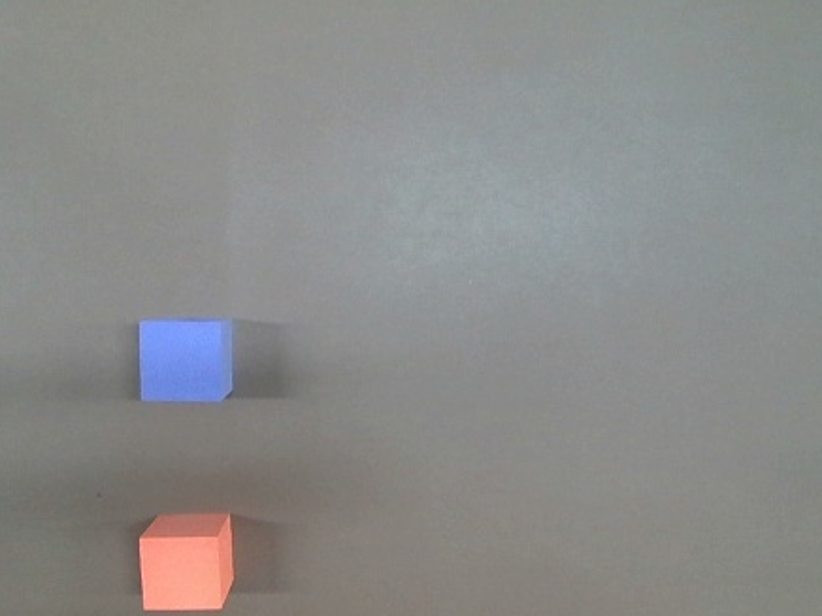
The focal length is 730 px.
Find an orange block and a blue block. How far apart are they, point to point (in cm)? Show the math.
Orange block: pixel (185, 549), depth ≈ 56.8 cm
Blue block: pixel (185, 353), depth ≈ 54.1 cm
Gap across the image ≈ 15.1 cm
Depth gap = 56.8 - 54.1 = 2.7 cm
Straight-line distance = √(gap across the image² + depth gap²) = √(15.1² + 2.7²) = 15.3 cm
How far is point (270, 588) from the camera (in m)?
0.637
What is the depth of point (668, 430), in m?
0.615
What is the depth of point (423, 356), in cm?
60.4
